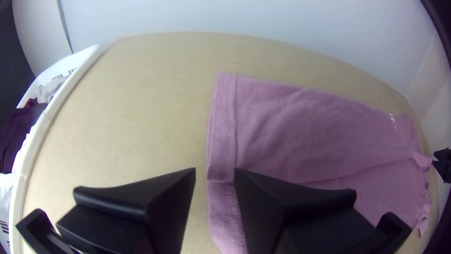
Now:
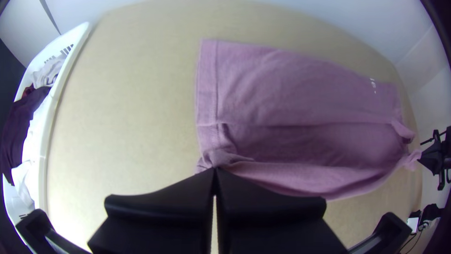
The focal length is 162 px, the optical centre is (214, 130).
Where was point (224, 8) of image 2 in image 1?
[242, 44]
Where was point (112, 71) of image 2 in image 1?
[112, 100]
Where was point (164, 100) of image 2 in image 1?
[167, 143]
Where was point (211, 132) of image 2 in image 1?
[227, 191]
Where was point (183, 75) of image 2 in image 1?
[194, 114]
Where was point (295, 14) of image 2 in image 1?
[314, 52]
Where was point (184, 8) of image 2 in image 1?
[199, 41]
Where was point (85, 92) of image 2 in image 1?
[79, 118]
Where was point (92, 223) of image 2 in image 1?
out of view
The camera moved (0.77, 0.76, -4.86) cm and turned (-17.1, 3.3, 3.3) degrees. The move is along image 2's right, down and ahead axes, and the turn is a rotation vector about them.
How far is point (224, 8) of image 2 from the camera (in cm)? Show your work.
Match in image 1: (242, 44)
Lens distortion: too large to triangulate
Estimated depth: about 27.7 cm
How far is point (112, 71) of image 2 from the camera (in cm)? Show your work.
Match in image 1: (112, 100)
Lens distortion: too large to triangulate
Estimated depth: about 21.1 cm
